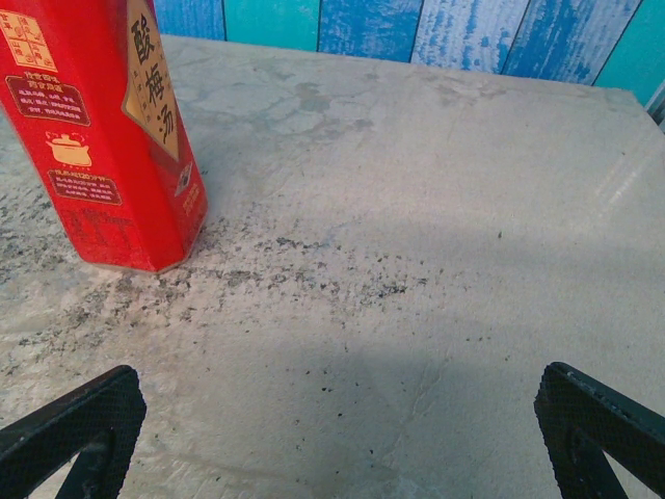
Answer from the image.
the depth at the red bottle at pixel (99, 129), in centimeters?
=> 14.7
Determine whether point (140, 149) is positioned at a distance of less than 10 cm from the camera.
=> No.
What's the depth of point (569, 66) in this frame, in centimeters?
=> 40.4
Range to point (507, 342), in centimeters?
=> 20.5
